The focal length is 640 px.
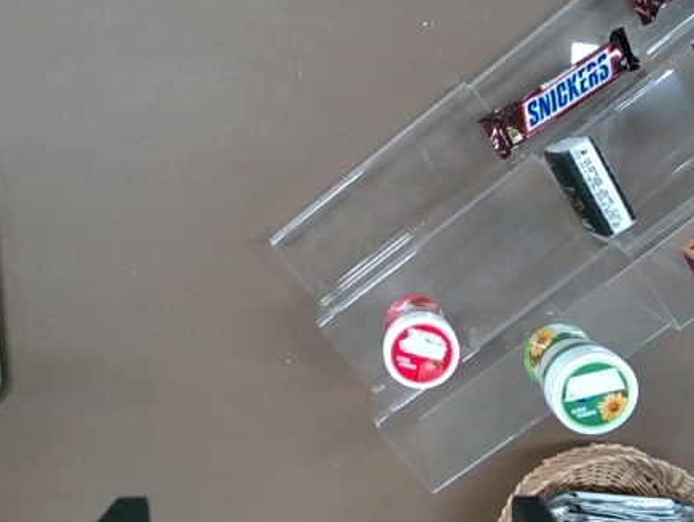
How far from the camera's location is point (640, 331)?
1.623 feet

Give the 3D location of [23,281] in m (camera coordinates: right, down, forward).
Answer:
(-0.301, 0.020, 0.607)

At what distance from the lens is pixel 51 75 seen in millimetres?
574

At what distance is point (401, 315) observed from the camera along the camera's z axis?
422 mm

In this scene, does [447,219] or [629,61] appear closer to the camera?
[629,61]

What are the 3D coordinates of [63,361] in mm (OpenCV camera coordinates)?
(-271, 97, 619)

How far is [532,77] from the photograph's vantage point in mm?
557

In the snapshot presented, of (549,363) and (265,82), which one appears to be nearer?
(549,363)

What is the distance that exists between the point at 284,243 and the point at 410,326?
219 mm

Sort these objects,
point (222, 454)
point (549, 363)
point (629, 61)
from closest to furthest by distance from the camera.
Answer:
1. point (549, 363)
2. point (629, 61)
3. point (222, 454)

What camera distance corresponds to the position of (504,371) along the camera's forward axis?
56.0 centimetres

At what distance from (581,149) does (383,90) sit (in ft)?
0.66

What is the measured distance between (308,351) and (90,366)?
0.690 ft

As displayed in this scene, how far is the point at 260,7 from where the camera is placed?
55.8 centimetres

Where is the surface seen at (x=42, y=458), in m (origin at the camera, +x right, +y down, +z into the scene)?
(-0.302, 0.197, 0.639)

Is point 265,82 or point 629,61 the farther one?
point 265,82

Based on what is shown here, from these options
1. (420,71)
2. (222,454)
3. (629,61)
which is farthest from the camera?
(222,454)

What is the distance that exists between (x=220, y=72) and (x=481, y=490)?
0.47 meters

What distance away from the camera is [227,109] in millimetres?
573

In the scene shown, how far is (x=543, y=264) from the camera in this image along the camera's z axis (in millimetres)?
588

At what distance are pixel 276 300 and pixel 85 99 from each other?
0.24m

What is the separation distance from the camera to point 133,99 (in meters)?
0.57

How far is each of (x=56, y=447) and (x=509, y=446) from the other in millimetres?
448
